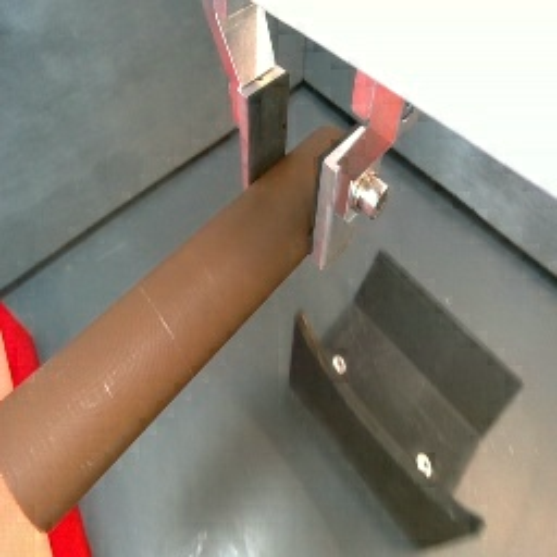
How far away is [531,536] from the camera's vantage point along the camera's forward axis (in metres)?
0.219

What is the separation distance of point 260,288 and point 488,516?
20.8 cm

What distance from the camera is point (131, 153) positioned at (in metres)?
0.336

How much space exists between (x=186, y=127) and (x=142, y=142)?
1.88 inches

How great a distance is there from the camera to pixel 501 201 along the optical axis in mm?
322

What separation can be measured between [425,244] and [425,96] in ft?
0.917

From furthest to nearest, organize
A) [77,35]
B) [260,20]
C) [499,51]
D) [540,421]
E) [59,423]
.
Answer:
[77,35]
[540,421]
[260,20]
[59,423]
[499,51]

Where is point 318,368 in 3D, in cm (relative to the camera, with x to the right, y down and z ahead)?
(2.9, 4.0, 20.9)

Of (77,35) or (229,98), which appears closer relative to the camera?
(77,35)

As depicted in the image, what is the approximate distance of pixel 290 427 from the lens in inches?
9.80

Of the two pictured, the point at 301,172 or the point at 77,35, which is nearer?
the point at 301,172

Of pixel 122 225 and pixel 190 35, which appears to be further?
pixel 190 35

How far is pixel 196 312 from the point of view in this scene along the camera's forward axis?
119 mm

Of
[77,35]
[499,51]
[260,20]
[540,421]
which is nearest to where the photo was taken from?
[499,51]

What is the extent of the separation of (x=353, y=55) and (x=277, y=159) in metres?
0.077

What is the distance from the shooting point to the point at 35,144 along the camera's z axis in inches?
11.64

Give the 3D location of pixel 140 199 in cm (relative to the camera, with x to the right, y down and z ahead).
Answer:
(-13.5, -6.3, 34.9)

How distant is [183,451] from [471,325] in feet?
0.802

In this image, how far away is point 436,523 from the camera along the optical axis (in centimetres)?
17.9

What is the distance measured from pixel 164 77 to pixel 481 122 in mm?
347

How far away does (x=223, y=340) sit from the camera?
0.128 m

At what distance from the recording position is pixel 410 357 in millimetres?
264

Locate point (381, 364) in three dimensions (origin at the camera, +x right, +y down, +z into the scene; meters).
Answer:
(0.085, 0.049, 0.263)
